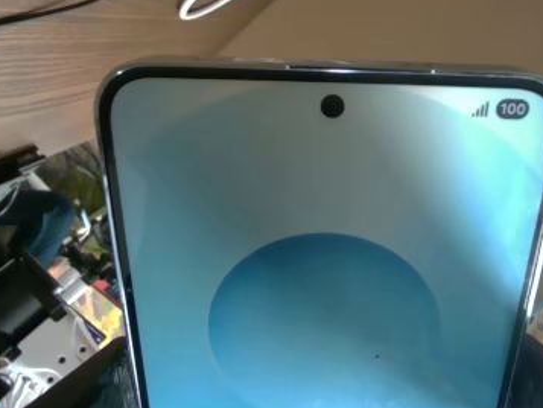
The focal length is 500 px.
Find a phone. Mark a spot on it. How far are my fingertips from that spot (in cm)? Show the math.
Where the fingertips would meet: pixel (316, 362), depth ≈ 9.5 cm
Phone: pixel (332, 191), depth ≈ 8.3 cm
Ahead = object depth − fingertip depth = 8.3 − 9.5 = -1.2 cm
Right of the fingertips ≈ 0.3 cm
Down from the fingertips ≈ -3.3 cm
Distance = √(ahead² + right² + down²) = √((-1.2)² + 0.3² + (-3.3)²) = 3.5 cm
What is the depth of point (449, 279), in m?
0.089
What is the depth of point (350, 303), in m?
0.091
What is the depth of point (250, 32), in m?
0.879
